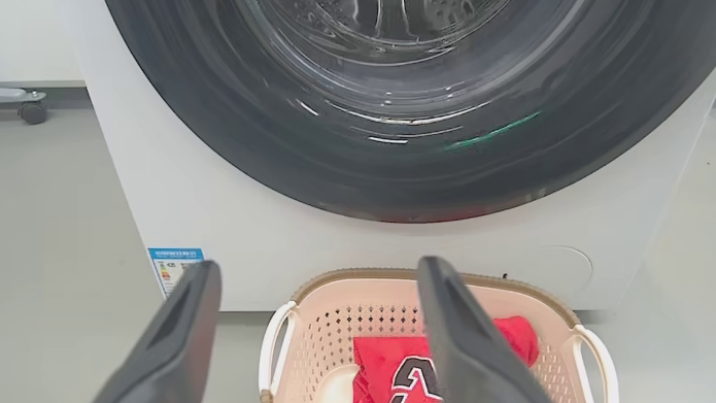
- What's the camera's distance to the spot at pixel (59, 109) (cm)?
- 119 cm
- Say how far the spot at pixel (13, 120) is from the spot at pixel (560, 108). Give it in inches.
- 48 in
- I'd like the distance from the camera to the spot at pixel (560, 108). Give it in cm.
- 43 cm
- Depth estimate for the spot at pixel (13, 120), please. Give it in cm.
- 115 cm
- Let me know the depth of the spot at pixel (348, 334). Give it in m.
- 0.57 m
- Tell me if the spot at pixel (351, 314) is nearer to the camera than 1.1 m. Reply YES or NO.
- YES
